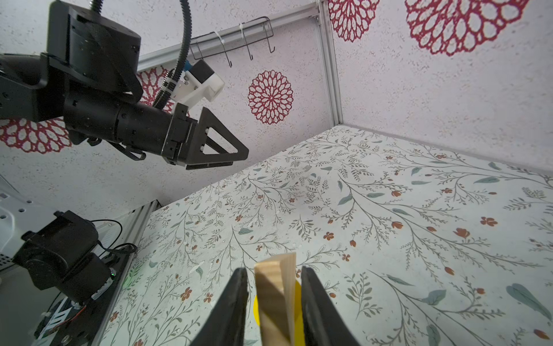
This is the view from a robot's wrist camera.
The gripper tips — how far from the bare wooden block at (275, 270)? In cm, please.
0.6 cm away.

